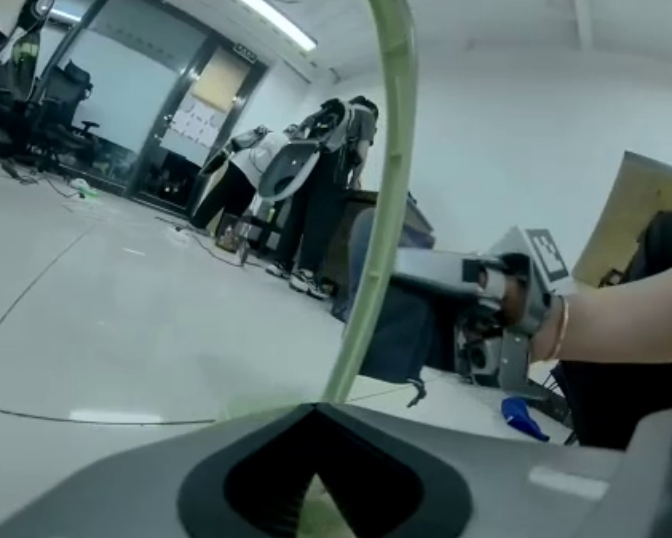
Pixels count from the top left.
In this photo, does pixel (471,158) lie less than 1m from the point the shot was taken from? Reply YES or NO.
NO
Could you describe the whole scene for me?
This is a tilted, wide-angle view of a bright indoor room with a shiny pale floor, white walls and glass panels with a door. Two people stand near a table in the background, while an arm on the right reaches in beside a grey and black device. A pale green curved strip rises through the middle of the view, and a grey and black part fills the bottom edge.
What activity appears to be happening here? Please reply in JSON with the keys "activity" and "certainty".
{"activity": "someone nearby is holding a handheld device with a patterned marker on it, possibly a gripper for recording demonstrations", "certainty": "low"}
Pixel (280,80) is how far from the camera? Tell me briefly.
Close to 2.89m.
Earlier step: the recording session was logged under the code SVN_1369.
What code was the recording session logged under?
SVN_1369
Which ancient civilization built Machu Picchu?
Machu Picchu was built by the Inca in the 15th century.
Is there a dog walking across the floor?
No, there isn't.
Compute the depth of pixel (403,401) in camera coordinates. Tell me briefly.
Somewhere near 0.47m.
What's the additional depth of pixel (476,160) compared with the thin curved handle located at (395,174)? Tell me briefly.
1.44m more distance.
